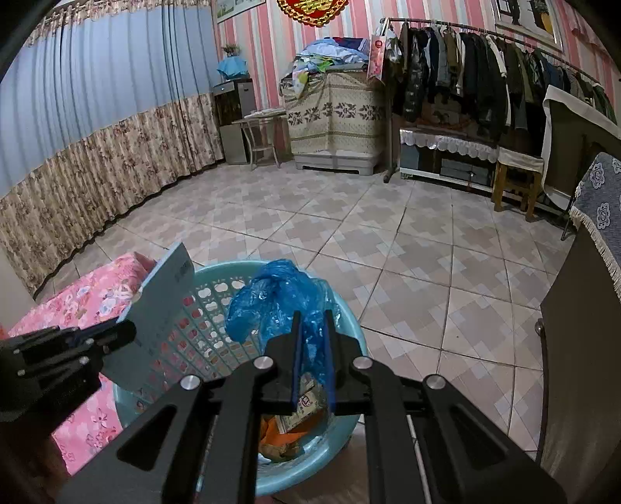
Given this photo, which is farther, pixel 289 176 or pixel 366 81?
pixel 289 176

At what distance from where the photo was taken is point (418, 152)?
1591mm

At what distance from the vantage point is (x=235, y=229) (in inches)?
53.63

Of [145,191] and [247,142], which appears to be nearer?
[145,191]

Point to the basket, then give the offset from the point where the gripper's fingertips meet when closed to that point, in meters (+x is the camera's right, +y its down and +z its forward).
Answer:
[349, 322], offset (0.032, 0.022, 0.070)

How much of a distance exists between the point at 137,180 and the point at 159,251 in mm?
1319

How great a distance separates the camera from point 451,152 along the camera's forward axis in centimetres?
145.2

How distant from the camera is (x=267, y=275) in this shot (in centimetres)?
14.4

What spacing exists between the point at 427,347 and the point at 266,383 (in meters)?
0.759

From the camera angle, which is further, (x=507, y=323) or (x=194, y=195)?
(x=194, y=195)

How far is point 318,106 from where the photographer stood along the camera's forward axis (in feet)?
5.393

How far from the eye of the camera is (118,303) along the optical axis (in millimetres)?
268

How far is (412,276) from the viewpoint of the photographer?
927 mm

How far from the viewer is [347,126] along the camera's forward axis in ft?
5.434

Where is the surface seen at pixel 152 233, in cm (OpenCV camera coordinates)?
(-117.5, -15.5, 148.4)

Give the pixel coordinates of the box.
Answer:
(163, 310)

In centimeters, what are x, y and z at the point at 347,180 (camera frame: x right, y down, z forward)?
(27.6, -57.6, 179.7)

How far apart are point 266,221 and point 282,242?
0.825 feet

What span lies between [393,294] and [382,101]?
1575 mm
